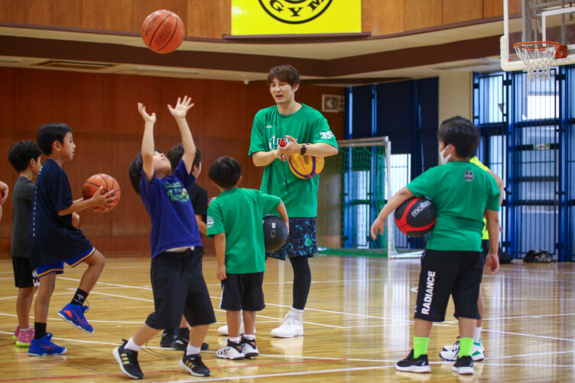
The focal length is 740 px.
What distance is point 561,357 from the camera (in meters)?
4.45

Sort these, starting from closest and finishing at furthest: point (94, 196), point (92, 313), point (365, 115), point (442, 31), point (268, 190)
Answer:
point (94, 196)
point (268, 190)
point (92, 313)
point (442, 31)
point (365, 115)

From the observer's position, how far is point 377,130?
15836 millimetres

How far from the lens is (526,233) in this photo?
44.2 feet

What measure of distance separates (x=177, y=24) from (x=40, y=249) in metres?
3.94

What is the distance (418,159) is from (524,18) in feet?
19.9

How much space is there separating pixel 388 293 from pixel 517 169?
6.58 metres

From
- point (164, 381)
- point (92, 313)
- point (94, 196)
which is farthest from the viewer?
point (92, 313)

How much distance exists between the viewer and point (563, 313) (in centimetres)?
657

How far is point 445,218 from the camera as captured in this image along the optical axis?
4035 mm

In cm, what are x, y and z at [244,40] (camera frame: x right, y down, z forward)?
(-71, -250, 1213)

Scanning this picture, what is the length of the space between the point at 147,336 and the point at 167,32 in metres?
4.66

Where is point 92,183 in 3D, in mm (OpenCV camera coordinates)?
(-1266, -50, 4789)

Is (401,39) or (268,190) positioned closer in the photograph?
(268,190)

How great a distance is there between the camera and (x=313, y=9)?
11977 mm

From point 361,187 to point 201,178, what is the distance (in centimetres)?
334

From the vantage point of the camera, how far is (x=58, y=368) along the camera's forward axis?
4020 mm

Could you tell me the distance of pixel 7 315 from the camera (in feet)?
20.0

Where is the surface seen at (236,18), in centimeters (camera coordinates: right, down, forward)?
(-83, -284, 1208)

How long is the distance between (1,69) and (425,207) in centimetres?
1156

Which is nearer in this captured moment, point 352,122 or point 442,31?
point 442,31

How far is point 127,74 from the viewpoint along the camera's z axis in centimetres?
1448

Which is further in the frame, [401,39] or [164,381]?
[401,39]
